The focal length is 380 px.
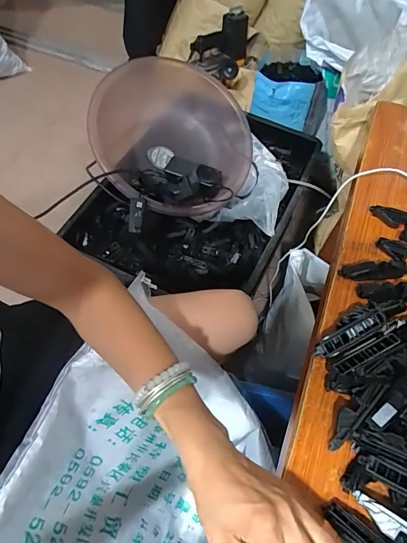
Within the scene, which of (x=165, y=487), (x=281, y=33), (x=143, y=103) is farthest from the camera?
(x=281, y=33)

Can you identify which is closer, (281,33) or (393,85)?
(393,85)

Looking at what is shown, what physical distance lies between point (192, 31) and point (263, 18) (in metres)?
0.250

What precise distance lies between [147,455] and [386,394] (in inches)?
13.94

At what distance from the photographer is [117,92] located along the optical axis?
2.880 ft

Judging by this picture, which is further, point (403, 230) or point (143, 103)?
point (143, 103)

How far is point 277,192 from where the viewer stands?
837 millimetres

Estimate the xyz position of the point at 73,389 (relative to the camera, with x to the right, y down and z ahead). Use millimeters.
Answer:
(-147, 133, 424)

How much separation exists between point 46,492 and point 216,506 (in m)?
0.260

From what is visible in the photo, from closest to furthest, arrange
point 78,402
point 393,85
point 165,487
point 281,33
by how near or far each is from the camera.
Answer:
1. point 78,402
2. point 165,487
3. point 393,85
4. point 281,33

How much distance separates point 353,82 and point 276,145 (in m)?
0.273

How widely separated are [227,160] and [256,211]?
20.9 cm

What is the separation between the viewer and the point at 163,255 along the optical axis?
849 mm

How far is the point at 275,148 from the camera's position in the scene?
3.351 ft

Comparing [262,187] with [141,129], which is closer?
[262,187]

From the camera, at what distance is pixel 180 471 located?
0.606m

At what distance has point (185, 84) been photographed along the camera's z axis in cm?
96.4

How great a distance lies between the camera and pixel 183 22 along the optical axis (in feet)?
4.289

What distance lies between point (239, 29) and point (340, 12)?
378 mm

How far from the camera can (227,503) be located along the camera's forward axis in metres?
0.269

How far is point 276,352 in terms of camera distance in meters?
0.872

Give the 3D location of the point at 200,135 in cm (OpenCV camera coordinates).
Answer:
(-0.8, -35.2, 97.4)

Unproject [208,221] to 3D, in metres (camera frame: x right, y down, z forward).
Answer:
(0.013, -0.116, 0.869)
